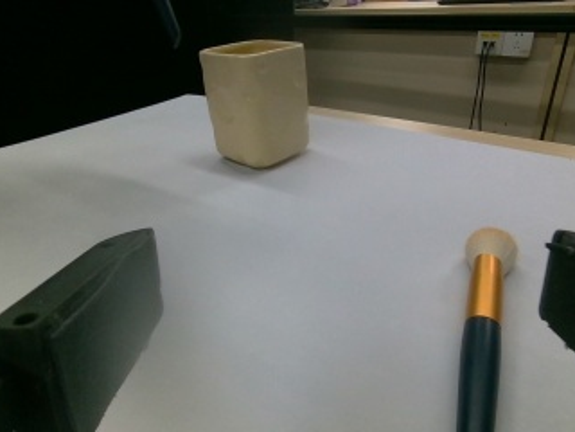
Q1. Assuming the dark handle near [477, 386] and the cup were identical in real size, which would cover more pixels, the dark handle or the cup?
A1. The dark handle.

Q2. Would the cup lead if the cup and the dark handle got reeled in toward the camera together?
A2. No.

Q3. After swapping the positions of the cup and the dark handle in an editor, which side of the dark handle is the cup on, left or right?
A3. Right.

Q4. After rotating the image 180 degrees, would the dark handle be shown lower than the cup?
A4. No.

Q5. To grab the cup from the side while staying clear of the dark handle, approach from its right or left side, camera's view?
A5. Left.

